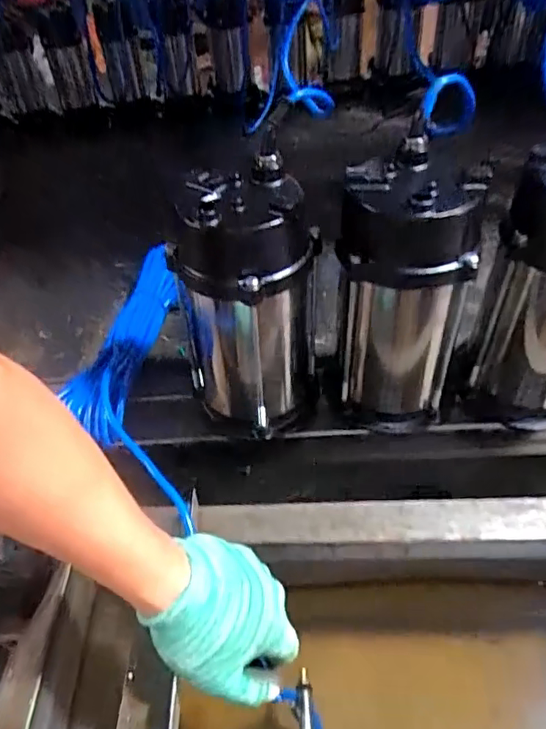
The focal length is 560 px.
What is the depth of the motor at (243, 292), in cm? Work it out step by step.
Endpoints: (215, 171), (269, 436)
Actual span ≈ 26.4 cm
Span in the image = √((269 - 215)² + (436 - 171)²) = 270 px
Depth = focal length · actual span / span in the image = 560 · 26.4 / 270 = 54.8 cm
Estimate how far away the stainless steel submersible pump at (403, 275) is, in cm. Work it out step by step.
Endpoints: (418, 122), (375, 427)
Actual span ≈ 30.0 cm
Span in the image = √((418 - 375)² + (427 - 122)²) = 308 px
Depth = focal length · actual span / span in the image = 560 · 30.0 / 308 = 54.5 cm
